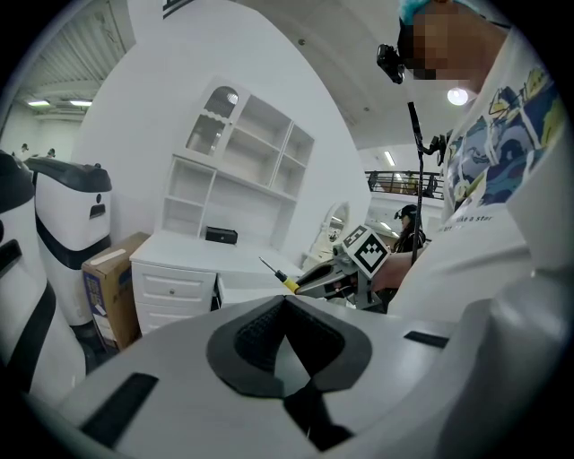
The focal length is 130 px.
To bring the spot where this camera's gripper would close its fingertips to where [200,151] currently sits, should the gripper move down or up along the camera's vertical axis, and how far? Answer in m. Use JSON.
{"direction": "up", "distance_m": 0.553}

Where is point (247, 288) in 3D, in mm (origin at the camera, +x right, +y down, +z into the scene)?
(-226, 337, 723)

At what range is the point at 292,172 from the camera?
49.83 inches

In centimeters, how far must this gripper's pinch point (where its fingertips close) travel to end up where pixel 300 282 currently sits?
17.9

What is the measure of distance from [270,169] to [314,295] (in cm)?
101.2

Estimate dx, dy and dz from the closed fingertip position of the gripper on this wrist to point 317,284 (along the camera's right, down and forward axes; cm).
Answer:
(4.9, 5.0, 13.0)

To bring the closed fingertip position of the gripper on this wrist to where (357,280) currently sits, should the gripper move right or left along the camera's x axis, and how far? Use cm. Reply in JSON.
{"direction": "right", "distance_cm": 11.7}

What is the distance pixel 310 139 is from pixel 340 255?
1.25 metres

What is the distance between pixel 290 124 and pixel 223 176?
0.68 m

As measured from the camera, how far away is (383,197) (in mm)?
3777

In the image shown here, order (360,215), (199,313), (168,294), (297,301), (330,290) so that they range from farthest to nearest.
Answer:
1. (360,215)
2. (199,313)
3. (168,294)
4. (330,290)
5. (297,301)

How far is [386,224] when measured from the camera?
487.5cm

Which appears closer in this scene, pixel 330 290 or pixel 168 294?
pixel 330 290

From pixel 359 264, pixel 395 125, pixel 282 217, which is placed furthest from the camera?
pixel 395 125

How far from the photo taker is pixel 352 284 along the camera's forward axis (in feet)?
0.77

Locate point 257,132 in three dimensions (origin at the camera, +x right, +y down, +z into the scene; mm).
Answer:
(-251, -852, 1021)

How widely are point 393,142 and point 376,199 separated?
2262 millimetres

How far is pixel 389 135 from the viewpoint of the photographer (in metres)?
3.53

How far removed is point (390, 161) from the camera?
3.98m

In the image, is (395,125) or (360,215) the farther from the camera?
(395,125)

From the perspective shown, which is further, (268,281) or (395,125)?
(395,125)

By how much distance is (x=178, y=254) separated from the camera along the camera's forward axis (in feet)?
1.85

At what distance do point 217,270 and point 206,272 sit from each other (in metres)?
0.05

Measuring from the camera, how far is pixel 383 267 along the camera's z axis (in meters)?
0.23

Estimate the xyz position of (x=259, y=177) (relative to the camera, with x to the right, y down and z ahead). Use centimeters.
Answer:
(-24.0, -46.0, 114.6)

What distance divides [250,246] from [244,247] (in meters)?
0.08

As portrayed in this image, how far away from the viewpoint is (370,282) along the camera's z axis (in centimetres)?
21.0
